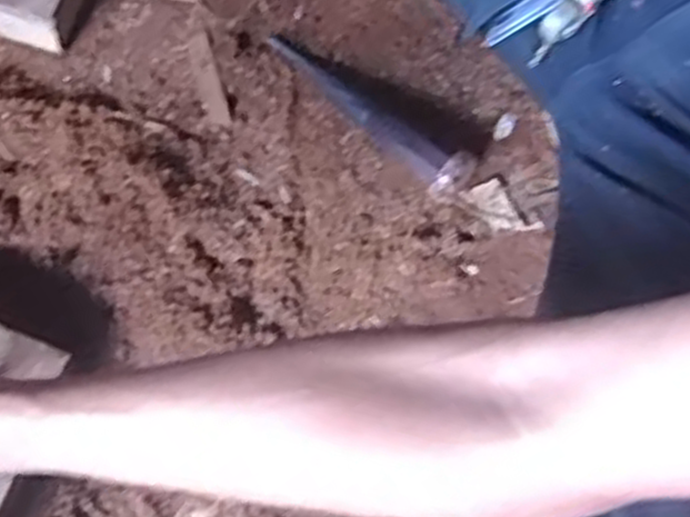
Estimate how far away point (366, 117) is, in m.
0.67
